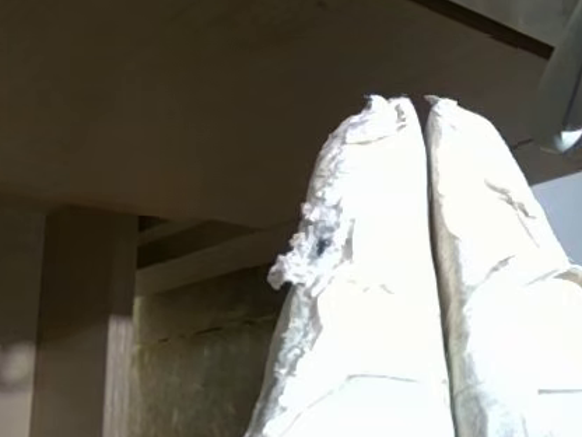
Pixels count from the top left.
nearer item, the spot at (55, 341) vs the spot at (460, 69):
The spot at (460, 69)
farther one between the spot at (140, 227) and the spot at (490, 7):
The spot at (140, 227)
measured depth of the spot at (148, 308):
74.9 cm
